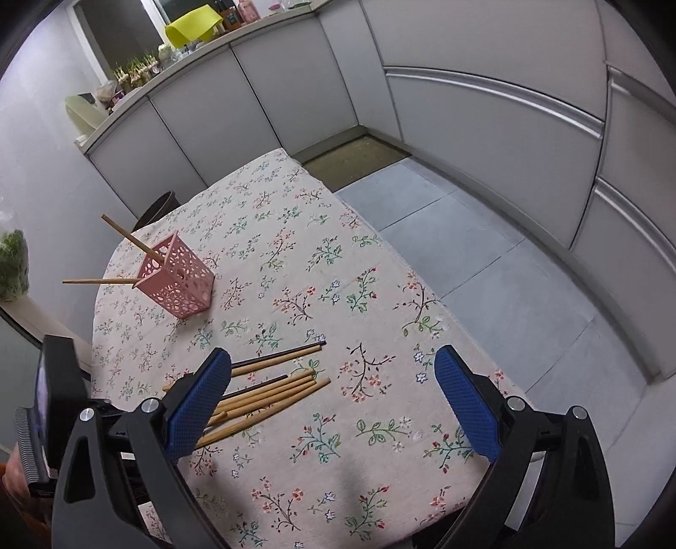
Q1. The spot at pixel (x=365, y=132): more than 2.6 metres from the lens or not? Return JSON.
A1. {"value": false}

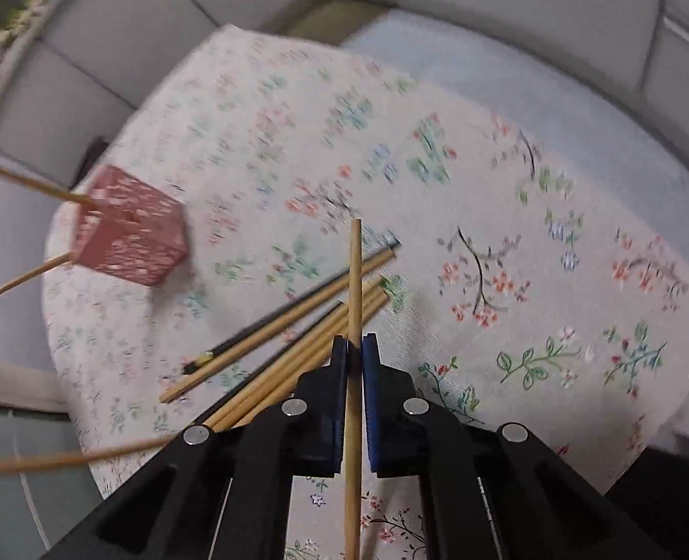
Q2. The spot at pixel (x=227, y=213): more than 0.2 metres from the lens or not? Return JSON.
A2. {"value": true}

